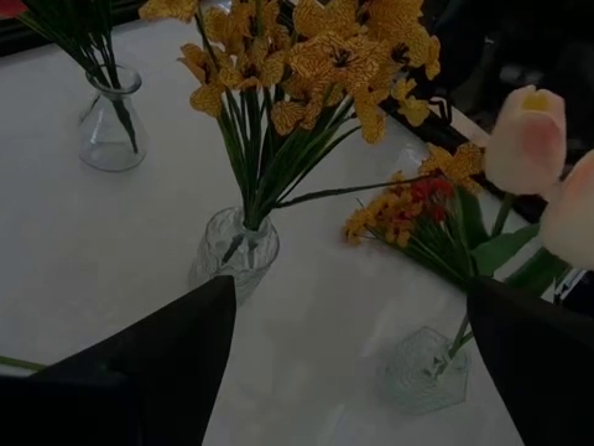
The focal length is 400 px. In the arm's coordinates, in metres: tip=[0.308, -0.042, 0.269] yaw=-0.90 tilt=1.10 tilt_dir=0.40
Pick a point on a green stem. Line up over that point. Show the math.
Green stem: pixel (9, 361)
Going straight down, the gripper lands: below the image
Offset right in the image ≈ -0.123 m
Offset up in the image ≈ 0.052 m
Image right, in the arm's axes = (cos(yaw), sin(yaw)) = (cos(-0.90), sin(-0.90)) = (0.622, -0.783)
Image up, in the arm's axes = (-sin(yaw), cos(yaw)) = (0.783, 0.622)
Move = offset right · image right + offset up · image up = -0.123 · (0.622, -0.783) + 0.052 · (0.783, 0.622) = (-0.036, 0.129) m
Target = tip + move = (0.308, -0.042) + (-0.036, 0.129) = (0.272, 0.087) m
Distance to move = √((-0.036)² + 0.129²) = 0.134 m
Lined up before moving (within 0.02 m)? 0.134 ≥ 0.02, so no
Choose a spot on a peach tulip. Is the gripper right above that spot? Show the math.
Peach tulip: pixel (592, 218)
Going straight down, the gripper lands: below the image
Offset right in the image ≈ 0.107 m
Offset up in the image ≈ 0.054 m
Image right, in the arm's axes = (cos(yaw), sin(yaw)) = (cos(-0.90), sin(-0.90)) = (0.622, -0.783)
Image up, in the arm's axes = (-sin(yaw), cos(yaw)) = (0.783, 0.622)
Move = offset right · image right + offset up · image up = 0.107 · (0.622, -0.783) + 0.054 · (0.783, 0.622) = (0.109, -0.050) m
Target = tip + move = (0.308, -0.042) + (0.109, -0.050) = (0.417, -0.092) m
Distance to move = √(0.109² + (-0.050)²) = 0.120 m
Lined up (within 0.02 m)? 0.120 ≥ 0.02, so no
